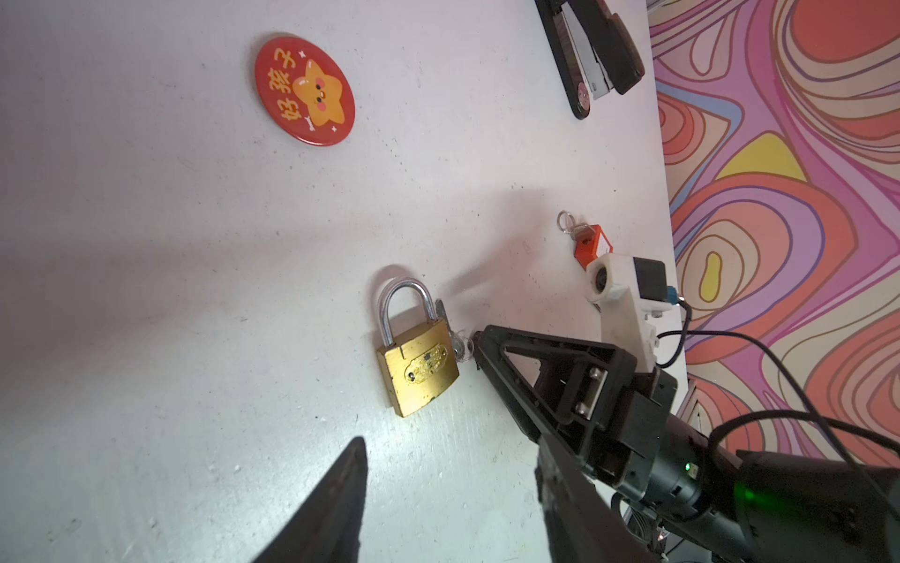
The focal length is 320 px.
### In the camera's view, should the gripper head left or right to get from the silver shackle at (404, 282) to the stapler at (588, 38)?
Right.

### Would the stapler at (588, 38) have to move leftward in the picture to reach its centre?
Yes.

